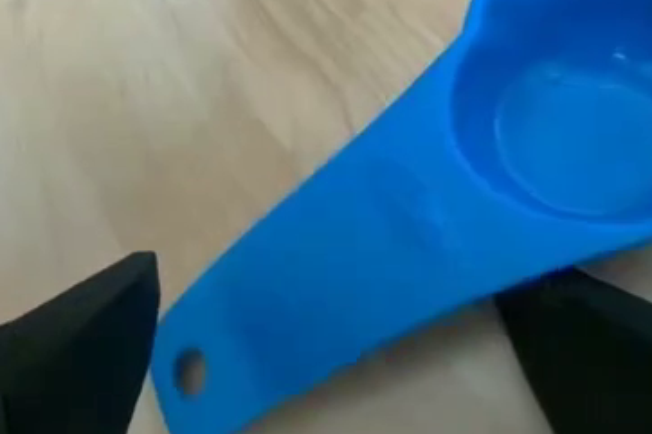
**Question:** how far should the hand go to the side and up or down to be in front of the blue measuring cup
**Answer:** Right by 4.7 cm and up by 2.7 cm.

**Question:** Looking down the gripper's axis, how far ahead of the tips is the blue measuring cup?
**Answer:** 0.6 cm.

